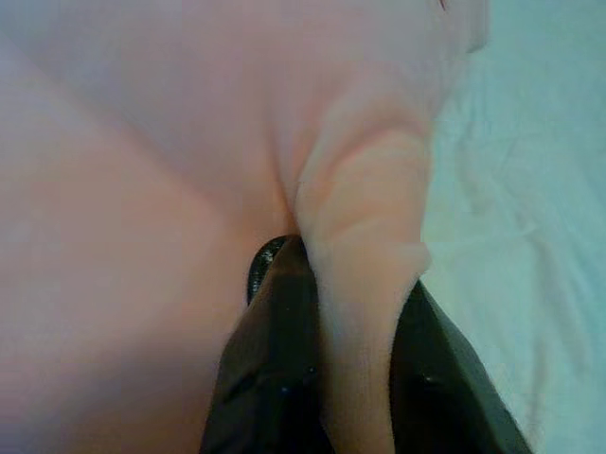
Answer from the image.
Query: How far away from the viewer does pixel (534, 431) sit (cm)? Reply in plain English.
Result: From where the picture was taken, pixel (534, 431) is about 19.4 centimeters away.
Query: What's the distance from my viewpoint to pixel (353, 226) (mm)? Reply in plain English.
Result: In this image, the depth of pixel (353, 226) is roughly 75 millimeters.
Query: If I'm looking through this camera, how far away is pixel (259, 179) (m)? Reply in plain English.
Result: Pixel (259, 179) is at a depth of 0.098 meters.
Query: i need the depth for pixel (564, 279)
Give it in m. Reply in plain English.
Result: The z-distance from the camera to pixel (564, 279) is 0.257 meters.
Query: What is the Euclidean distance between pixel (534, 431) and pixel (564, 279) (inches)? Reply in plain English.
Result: Straight-line distance, pixel (534, 431) to pixel (564, 279): 4.3 inches.
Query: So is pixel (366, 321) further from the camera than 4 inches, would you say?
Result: No
